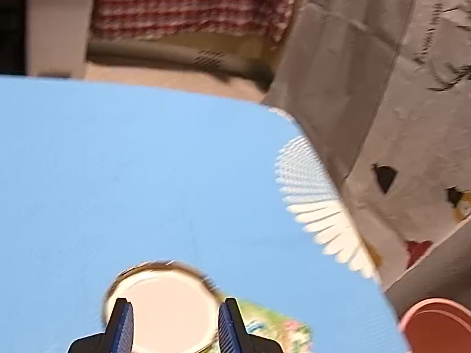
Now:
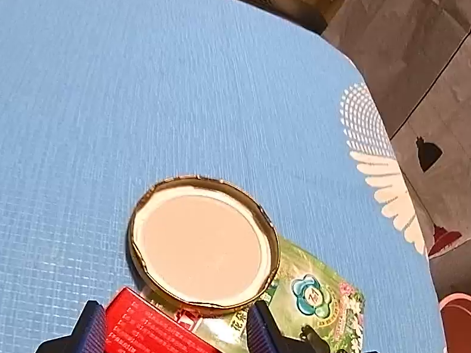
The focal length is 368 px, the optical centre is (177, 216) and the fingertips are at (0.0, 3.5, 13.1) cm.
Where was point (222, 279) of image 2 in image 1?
[180, 337]
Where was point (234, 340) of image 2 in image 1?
out of view
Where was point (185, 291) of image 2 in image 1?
[153, 350]
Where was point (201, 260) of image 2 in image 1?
[163, 326]
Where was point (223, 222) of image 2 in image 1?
[176, 294]
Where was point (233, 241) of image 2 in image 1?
[186, 308]
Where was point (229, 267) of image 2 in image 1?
[185, 327]
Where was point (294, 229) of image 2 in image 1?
[239, 286]
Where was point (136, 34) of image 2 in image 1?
[89, 149]
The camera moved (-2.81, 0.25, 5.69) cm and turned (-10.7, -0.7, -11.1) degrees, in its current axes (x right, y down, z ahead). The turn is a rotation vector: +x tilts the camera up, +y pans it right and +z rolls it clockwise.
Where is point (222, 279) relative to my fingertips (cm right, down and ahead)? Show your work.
Same point in image 1: (180, 337)
Lens distortion: small
Corrected for the turn = (180, 337) rotated by (10.7, 0.7, 11.1) degrees = (168, 264)
Parallax in x = 168 - 222 = -54 px
Pixels from centre = 168 - 177 = -9 px
Depth = (focal length × move right - pixels from centre × move ahead) / parallax = (368 × (-2.81) - (-9) × 5.69) / (-54) = (-1034.08 - (-51.21)) / (-54) = -982.87 / (-54) = 18.2 cm
Right of the camera = (x - centre x) × depth / focal length = (222 - 177) × 18.2 / 368 = 2.2 cm
Down from the camera = (y - centre y) × depth / focal length = (279 - 216) × 18.2 / 368 = 3.1 cm
Offset = (right, down, depth) - fingertips = (2.2, 3.1, 18.2) - (0.0, 3.5, 13.1) = (2.2, -0.4, 5.1) cm
Would the fingertips close on that exact spot? no
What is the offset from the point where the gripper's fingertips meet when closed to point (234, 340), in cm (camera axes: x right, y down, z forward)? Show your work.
Same point in image 1: out of view, so can't triangulate
Depth by eye ≈ 16.5 cm
Right of the camera ≈ 2.7 cm
Down from the camera ≈ 5.9 cm
Offset = (right, down, depth) - fingertips = (2.7, 5.9, 16.5) - (0.0, 3.5, 13.1) = (2.7, 2.4, 3.4) cm
Would the fingertips close on that exact spot? no
